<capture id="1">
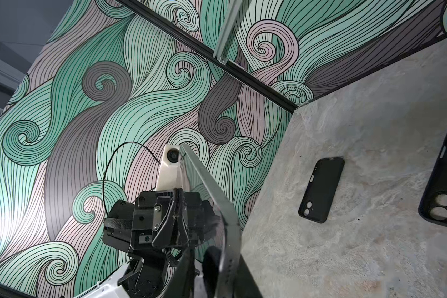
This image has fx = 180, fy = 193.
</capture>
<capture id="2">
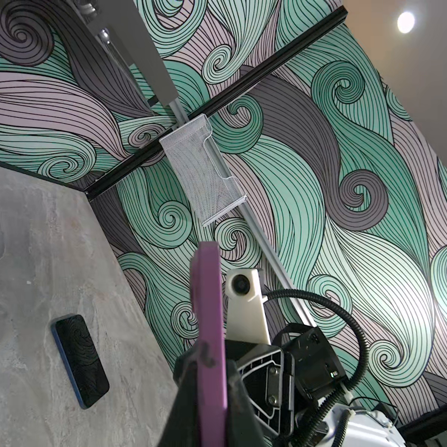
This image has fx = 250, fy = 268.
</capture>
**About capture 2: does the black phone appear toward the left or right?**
Left

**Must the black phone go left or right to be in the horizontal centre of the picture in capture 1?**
Left

